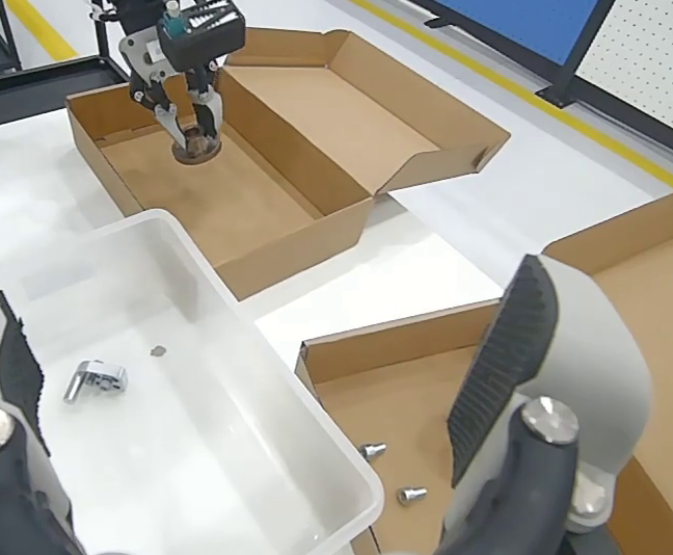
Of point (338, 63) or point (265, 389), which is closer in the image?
point (265, 389)

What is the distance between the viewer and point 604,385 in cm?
8.4

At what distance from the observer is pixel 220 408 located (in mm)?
411

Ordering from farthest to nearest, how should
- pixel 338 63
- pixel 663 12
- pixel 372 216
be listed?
pixel 663 12, pixel 338 63, pixel 372 216

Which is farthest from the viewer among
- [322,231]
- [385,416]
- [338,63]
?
[338,63]

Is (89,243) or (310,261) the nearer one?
(89,243)

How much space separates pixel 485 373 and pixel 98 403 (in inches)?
14.68

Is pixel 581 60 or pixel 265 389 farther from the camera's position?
pixel 581 60

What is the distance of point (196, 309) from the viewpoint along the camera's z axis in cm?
43.5

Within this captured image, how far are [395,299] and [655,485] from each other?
251 millimetres

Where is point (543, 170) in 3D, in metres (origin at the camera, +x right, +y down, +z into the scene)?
(0.708, -0.356, 1.780)

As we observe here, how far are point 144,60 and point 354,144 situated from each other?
0.861ft

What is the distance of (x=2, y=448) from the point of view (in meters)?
0.072

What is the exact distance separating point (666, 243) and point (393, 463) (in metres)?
0.322

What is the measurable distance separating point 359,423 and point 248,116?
0.413m

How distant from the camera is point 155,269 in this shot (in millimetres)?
454

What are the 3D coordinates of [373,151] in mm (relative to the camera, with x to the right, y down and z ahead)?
(40, -148, 607)

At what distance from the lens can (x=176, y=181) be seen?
561mm

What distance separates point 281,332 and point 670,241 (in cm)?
37.0

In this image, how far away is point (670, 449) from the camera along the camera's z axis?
0.395 meters

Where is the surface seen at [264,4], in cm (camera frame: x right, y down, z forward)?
(-33.5, -121.6, 213.3)

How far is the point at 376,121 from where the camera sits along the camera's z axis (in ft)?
2.234

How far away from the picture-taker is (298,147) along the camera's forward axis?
58.9cm
